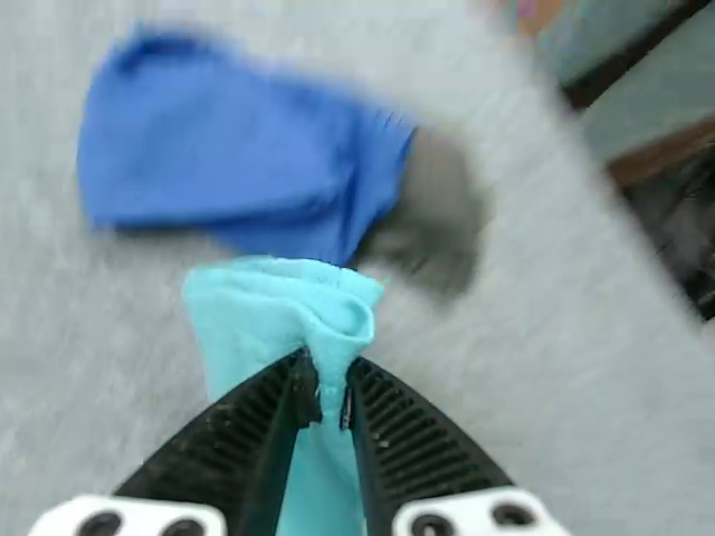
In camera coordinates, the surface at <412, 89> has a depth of 420 mm.
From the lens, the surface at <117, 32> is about 352 mm away.
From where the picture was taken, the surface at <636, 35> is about 788 mm away.
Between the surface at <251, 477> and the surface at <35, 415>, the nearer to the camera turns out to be the surface at <251, 477>.
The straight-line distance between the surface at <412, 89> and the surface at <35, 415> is 351 mm.
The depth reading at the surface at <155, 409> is 311 mm.
